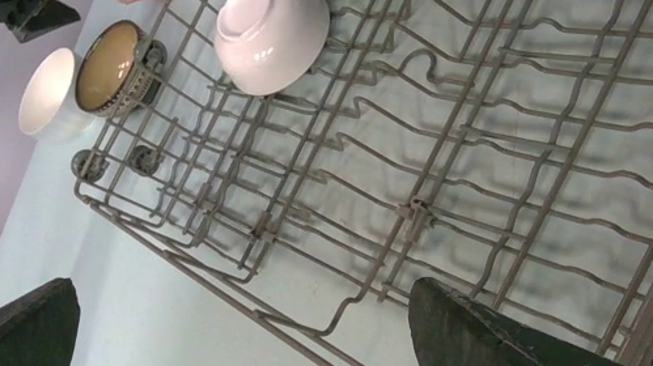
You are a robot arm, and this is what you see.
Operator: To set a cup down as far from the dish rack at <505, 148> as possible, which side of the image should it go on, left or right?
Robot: left
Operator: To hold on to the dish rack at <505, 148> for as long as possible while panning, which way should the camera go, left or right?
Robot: right
